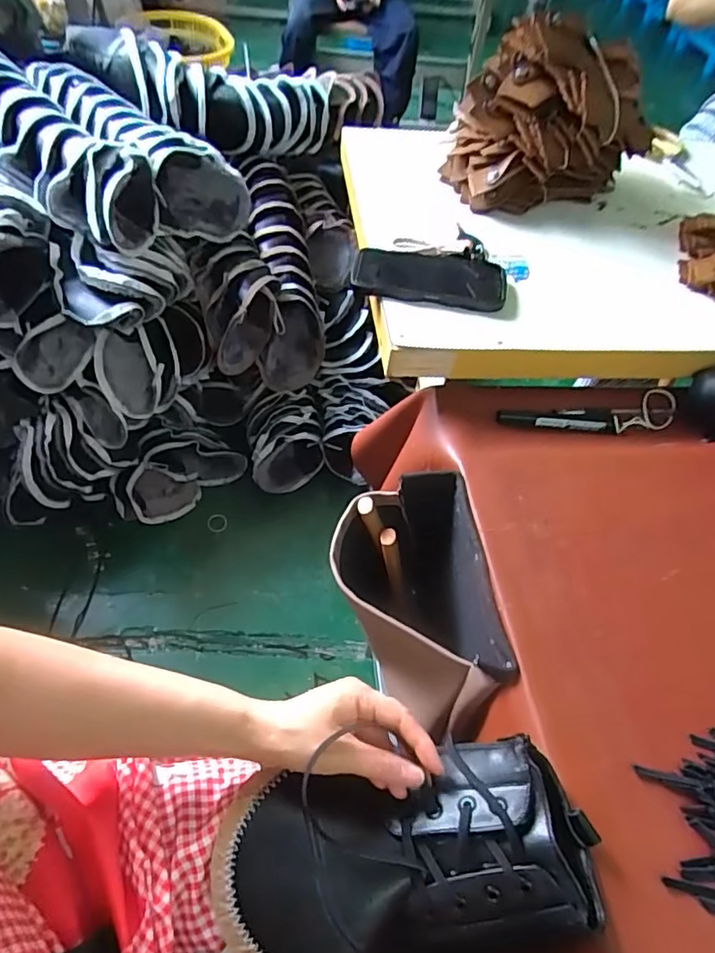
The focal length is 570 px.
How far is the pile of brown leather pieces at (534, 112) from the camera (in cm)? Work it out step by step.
Edges: (451, 128), (652, 129)
True span: about 26.1 cm
Span in the image = sqrt((652 - 451)^2 + (129 - 128)^2) = 201 px
Distance from the camera = focal length * true span / span in the image = 570 * 26.1 / 201 = 74.0 cm
